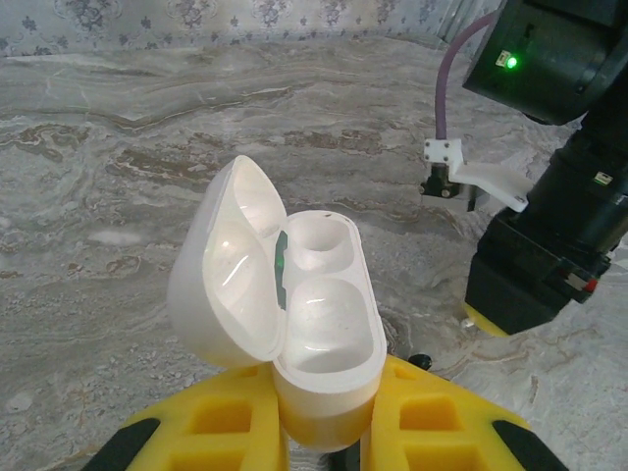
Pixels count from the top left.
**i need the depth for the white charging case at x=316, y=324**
The camera is 3.0 inches from the white charging case at x=316, y=324.

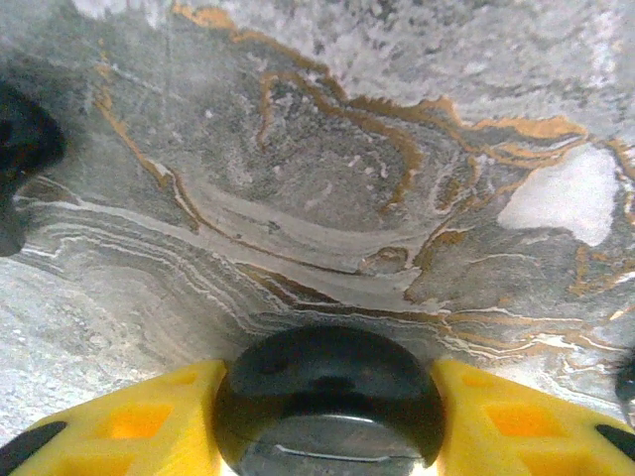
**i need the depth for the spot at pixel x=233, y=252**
The camera is 2.9 inches from the spot at pixel x=233, y=252.

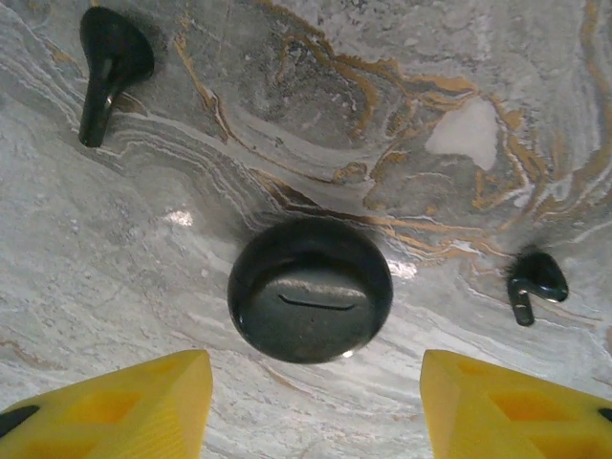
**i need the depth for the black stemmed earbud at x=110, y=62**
The camera is 3.2 inches from the black stemmed earbud at x=110, y=62.

